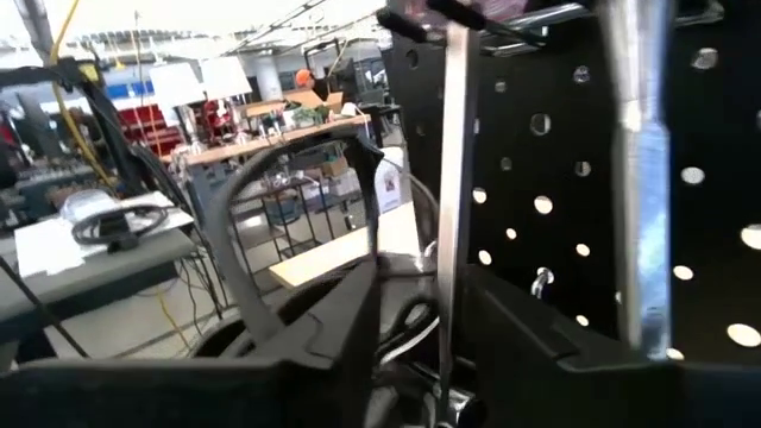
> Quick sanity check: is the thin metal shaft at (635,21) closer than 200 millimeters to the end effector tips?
yes
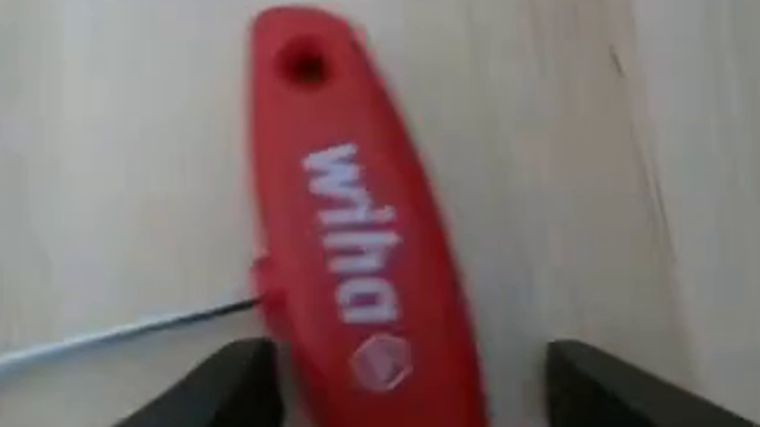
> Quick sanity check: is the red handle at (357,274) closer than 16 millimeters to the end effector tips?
no
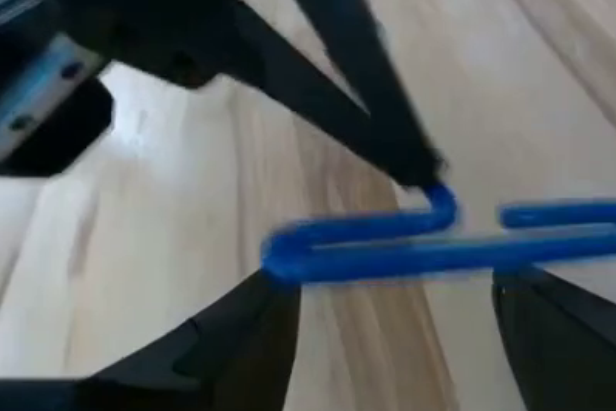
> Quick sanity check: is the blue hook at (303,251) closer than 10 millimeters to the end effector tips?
no
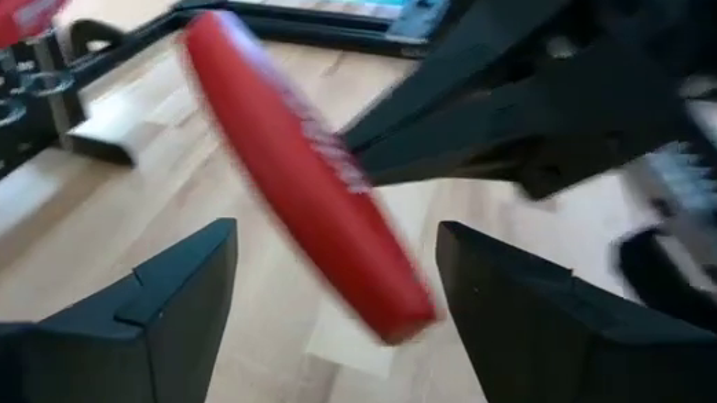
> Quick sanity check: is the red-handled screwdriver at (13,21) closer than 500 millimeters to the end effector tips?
yes
